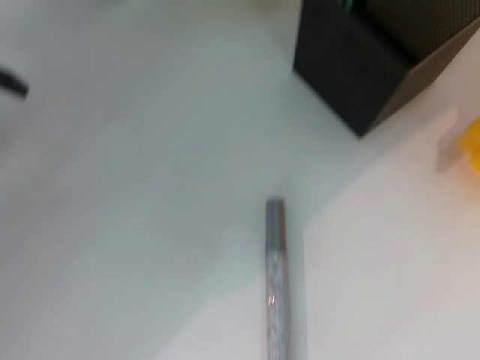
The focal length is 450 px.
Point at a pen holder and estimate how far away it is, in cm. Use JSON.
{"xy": [376, 61], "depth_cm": 22.3}
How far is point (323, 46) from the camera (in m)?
0.258
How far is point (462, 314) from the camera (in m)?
0.286
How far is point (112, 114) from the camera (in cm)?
32.3
